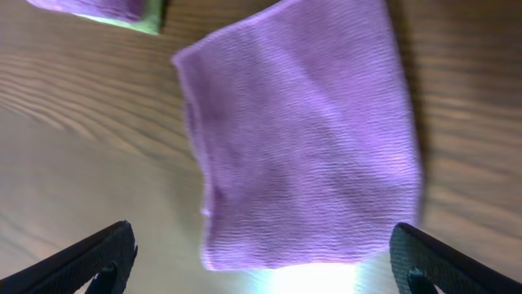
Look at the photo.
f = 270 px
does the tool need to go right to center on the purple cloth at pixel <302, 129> Yep.
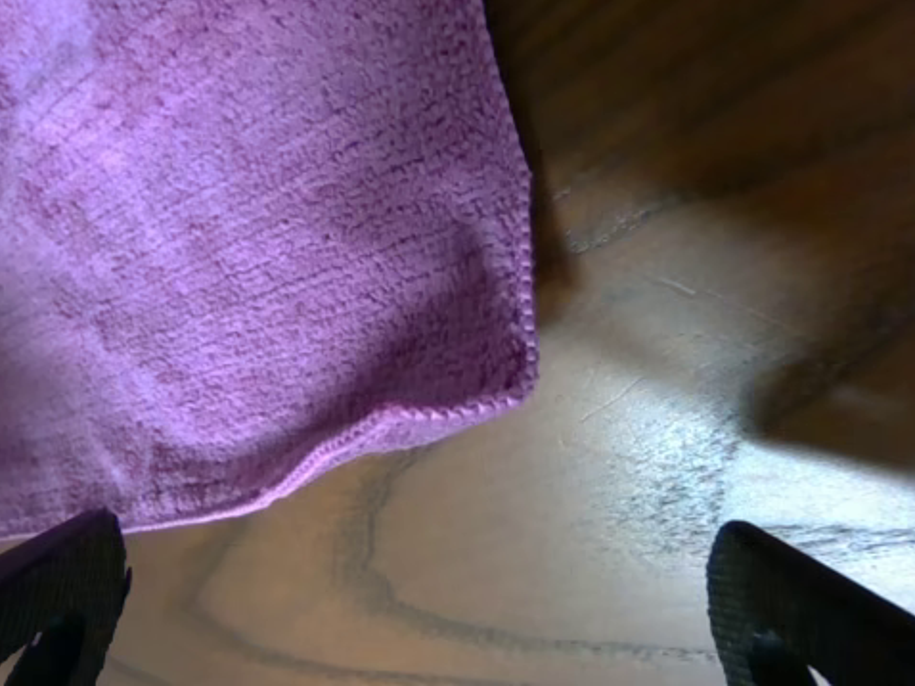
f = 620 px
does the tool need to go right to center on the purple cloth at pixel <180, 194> Nope.
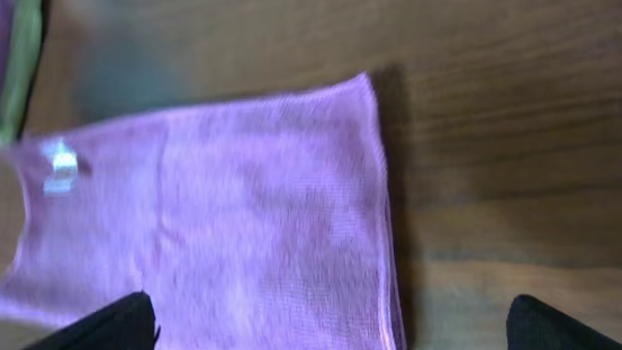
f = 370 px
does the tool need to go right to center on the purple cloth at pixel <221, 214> Nope.
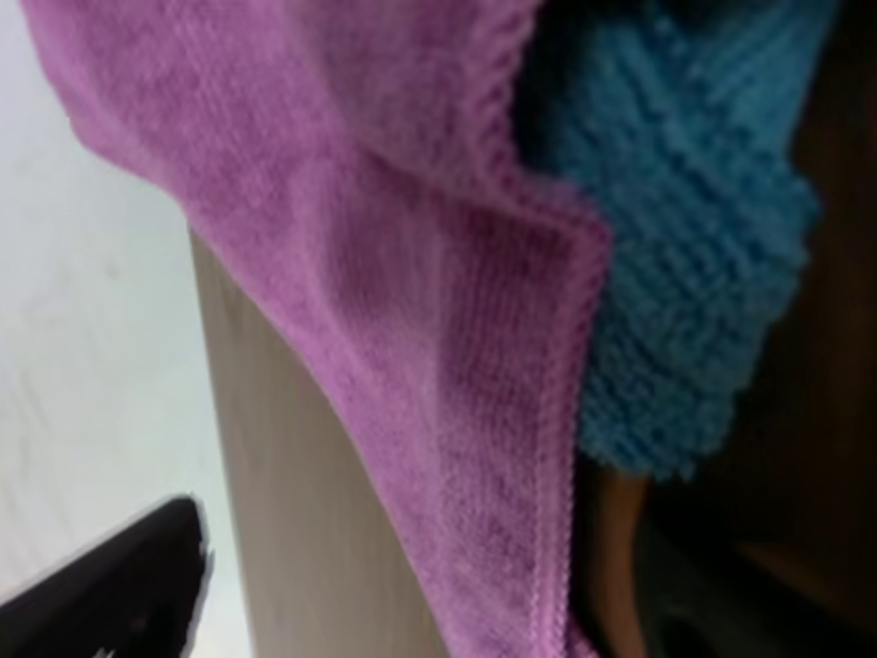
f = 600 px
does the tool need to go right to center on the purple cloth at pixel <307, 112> Nope.
